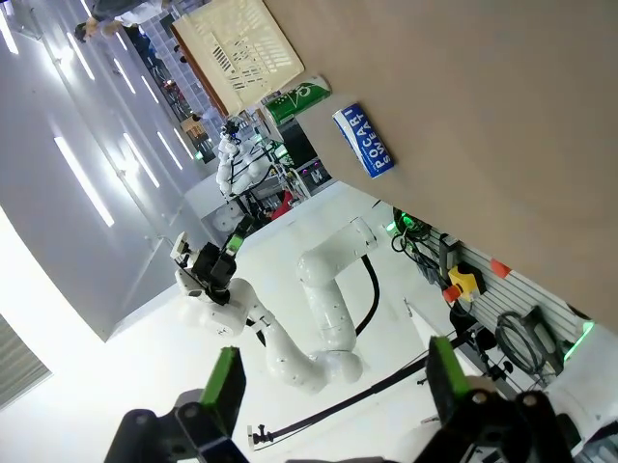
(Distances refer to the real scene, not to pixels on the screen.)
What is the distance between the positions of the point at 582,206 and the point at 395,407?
280.4 cm

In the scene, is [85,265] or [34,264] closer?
[34,264]

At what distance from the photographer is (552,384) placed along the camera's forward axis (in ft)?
1.224

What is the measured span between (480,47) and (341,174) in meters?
0.797

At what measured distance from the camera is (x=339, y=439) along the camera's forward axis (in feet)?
8.159

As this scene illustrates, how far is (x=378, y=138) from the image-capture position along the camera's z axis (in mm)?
590

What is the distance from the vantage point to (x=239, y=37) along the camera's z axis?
65.2cm

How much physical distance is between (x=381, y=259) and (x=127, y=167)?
3.415m

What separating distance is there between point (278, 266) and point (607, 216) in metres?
1.878

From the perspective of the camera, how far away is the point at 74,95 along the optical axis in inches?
128.88

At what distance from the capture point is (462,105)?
32.2 centimetres

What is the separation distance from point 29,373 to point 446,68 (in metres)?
3.268

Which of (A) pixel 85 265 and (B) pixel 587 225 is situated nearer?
(B) pixel 587 225

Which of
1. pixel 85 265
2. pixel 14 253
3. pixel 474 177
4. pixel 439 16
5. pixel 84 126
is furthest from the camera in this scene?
pixel 84 126

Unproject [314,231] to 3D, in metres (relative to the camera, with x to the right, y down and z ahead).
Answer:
(0.035, -0.042, 2.005)

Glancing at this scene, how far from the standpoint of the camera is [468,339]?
967 millimetres

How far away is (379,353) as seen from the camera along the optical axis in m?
2.450

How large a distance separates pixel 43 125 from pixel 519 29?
3.520 meters

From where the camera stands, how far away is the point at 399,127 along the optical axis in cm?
49.2

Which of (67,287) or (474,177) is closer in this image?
(474,177)

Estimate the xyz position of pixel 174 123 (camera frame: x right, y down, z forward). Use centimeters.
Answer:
(-296.4, -255.4, 701.4)

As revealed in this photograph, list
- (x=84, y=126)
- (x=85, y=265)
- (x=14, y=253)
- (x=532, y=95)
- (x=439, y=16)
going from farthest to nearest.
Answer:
1. (x=84, y=126)
2. (x=85, y=265)
3. (x=14, y=253)
4. (x=439, y=16)
5. (x=532, y=95)

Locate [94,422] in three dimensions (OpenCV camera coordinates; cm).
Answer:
(-169.4, 145.4, 210.7)
